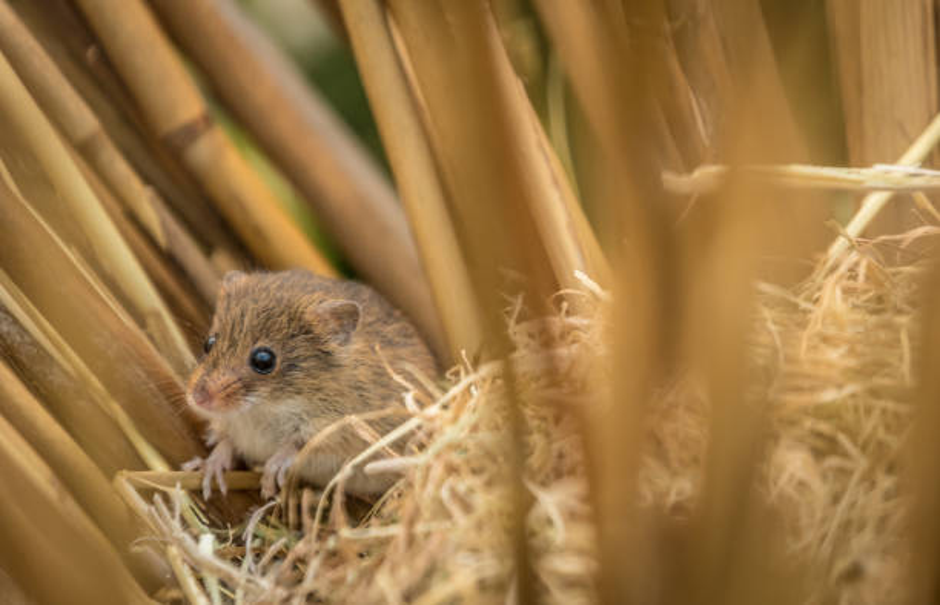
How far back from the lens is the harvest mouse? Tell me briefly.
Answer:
Looks like 198 mm.
